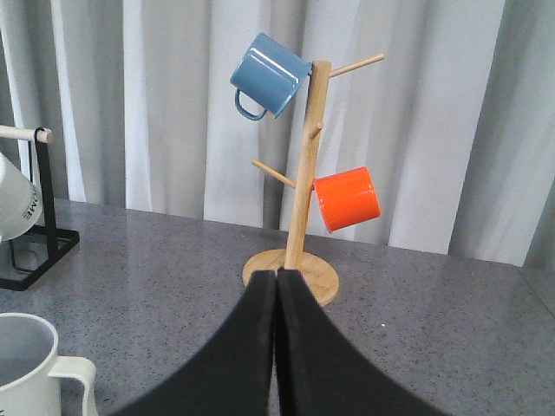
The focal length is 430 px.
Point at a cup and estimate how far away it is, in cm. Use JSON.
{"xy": [270, 74], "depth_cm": 46.2}
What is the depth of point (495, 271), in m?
0.664
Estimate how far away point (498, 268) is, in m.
0.673
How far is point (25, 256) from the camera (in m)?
0.564
